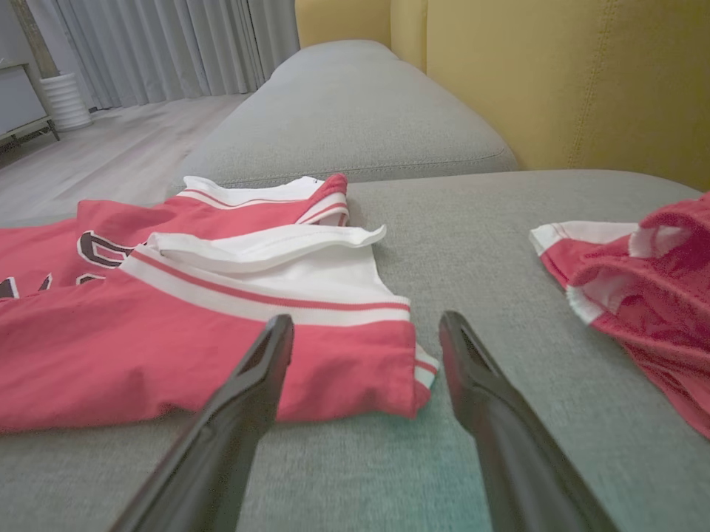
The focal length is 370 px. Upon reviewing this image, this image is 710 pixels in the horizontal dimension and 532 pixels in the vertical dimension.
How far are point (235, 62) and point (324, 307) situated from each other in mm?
3696

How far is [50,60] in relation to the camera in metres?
2.669

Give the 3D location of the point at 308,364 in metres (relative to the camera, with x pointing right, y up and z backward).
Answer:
(-0.019, -0.040, -0.147)

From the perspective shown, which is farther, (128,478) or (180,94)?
(180,94)

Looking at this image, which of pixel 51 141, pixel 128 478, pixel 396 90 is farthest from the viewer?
pixel 51 141

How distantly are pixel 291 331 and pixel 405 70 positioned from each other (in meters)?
1.134

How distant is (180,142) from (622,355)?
2.386 m

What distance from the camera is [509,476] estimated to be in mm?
63

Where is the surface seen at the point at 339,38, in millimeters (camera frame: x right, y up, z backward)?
(-95, 1432, -2406)

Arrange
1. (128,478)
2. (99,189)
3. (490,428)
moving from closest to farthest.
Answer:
(490,428) → (128,478) → (99,189)

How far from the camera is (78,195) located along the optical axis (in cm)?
156.6

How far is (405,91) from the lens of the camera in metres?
0.795

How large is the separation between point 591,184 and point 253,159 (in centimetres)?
43.8

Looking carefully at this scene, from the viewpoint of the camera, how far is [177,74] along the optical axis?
329.7cm

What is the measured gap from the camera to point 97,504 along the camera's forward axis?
0.125 metres

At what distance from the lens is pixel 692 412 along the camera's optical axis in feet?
0.436

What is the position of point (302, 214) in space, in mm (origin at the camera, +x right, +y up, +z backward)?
(-39, 37, -272)

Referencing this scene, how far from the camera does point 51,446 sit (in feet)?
0.474

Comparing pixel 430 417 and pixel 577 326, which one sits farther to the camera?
pixel 577 326

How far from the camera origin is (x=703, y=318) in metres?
0.130

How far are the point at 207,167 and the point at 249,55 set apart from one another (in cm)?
320.5

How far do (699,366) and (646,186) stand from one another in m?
0.269

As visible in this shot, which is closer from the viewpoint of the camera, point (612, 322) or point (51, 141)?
point (612, 322)
